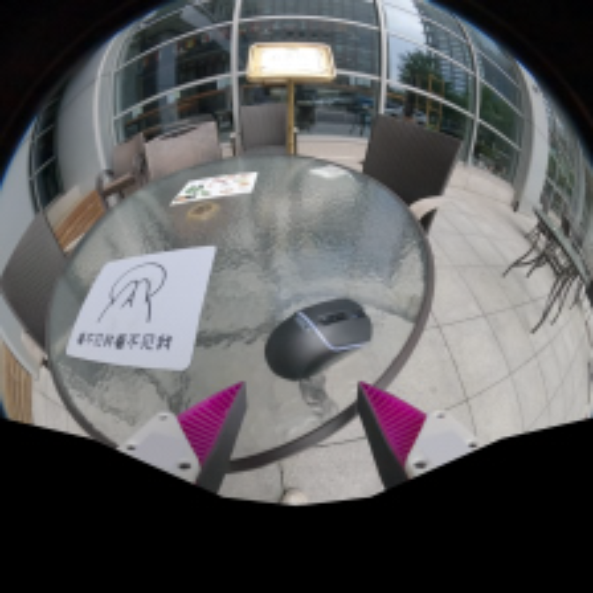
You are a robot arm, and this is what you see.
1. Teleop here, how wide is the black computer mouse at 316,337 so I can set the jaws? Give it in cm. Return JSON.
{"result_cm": 5.9}
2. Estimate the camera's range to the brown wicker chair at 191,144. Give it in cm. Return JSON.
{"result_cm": 111.3}
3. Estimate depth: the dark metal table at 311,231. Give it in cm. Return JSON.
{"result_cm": 38.3}
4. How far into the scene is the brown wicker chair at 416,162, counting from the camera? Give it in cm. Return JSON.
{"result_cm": 89.0}
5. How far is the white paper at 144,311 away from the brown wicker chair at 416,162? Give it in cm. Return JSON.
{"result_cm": 122.3}
